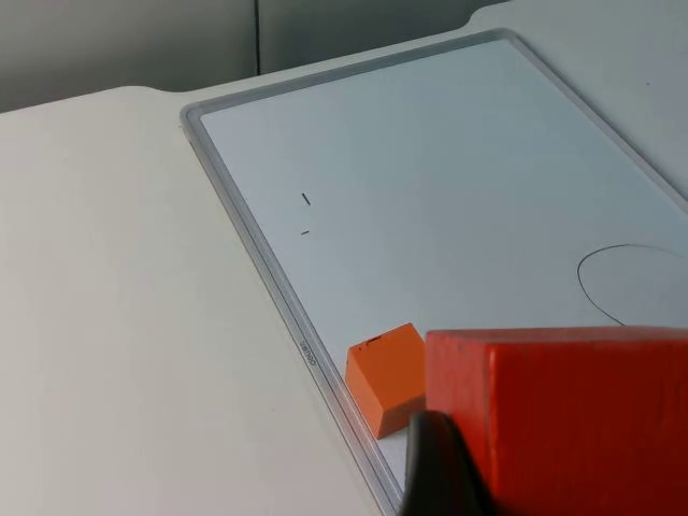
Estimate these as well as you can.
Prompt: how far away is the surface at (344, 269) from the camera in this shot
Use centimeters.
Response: ~53.6 cm.

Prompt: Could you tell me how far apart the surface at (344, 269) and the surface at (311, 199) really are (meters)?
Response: ~0.081 m.

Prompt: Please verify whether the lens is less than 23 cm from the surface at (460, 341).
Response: Yes.

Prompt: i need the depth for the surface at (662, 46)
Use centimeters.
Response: ~78.1 cm.

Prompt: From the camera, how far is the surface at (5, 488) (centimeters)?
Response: ~41.6 cm.

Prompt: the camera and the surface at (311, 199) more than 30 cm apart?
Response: Yes.

